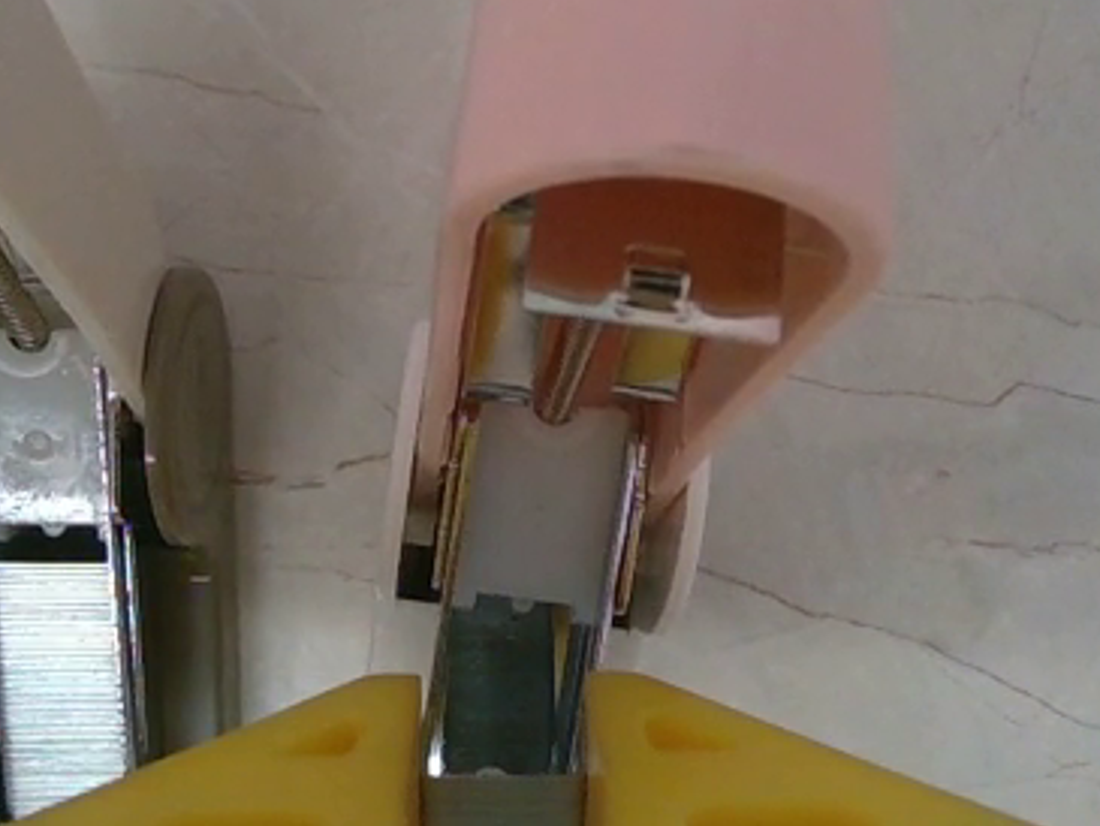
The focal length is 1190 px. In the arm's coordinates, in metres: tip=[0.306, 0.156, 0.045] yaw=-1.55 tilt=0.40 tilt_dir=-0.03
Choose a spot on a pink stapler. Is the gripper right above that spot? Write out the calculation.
Pink stapler: at (670, 146)
Spot straight below the gripper: (498, 722)
Error right in the image ~ 0.006 m
Error up in the image ~ 0.044 m
Image right, in the arm's axes = (cos(yaw), sin(yaw)) = (cos(-1.55), sin(-1.55)) = (0.021, -1.000)
Image up, in the arm's axes = (-sin(yaw), cos(yaw)) = (1.000, 0.021)
Move = error right * image right + error up * image up = 0.006 * (0.021, -1.000) + 0.044 * (1.000, 0.021) = (0.044, -0.005) m
Target = tip + move = (0.306, 0.156) + (0.044, -0.005) = (0.350, 0.151) m
Length of the move = sqrt(0.044**2 + (-0.005)**2) = 0.044 m
Lined up (within 0.02 m)? 0.044 >= 0.02, so no
